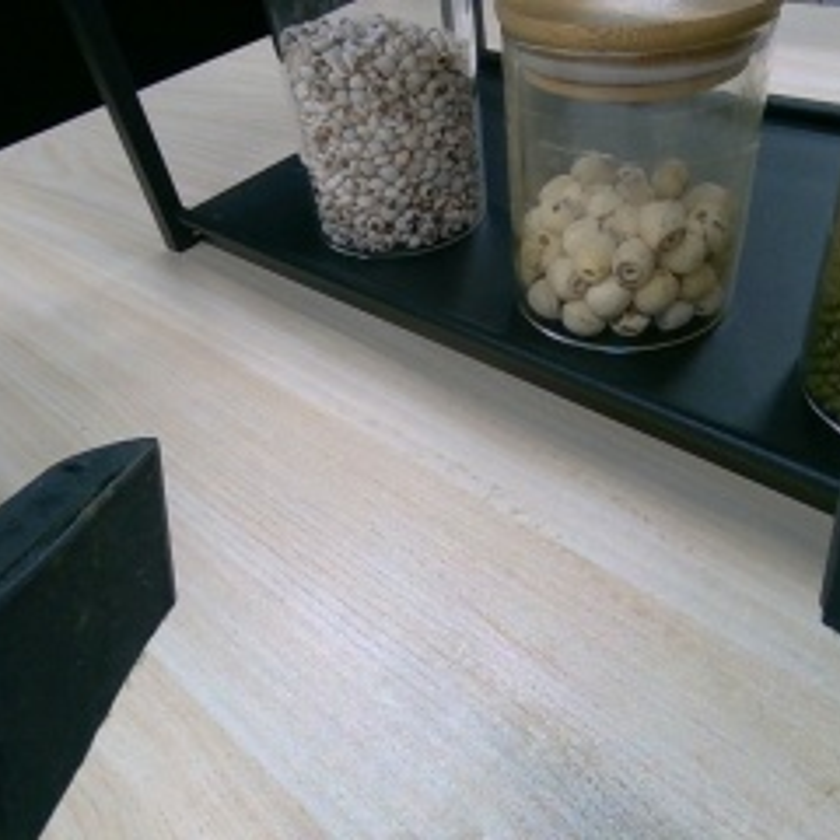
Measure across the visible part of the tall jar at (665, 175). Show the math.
Real size ≈ 6.8 cm
Opposite edges: (509, 175), (750, 175)
Size in the image = 750 − 509 = 241 px
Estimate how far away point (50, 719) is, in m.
0.070
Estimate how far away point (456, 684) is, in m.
0.170
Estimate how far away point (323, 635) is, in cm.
18.4
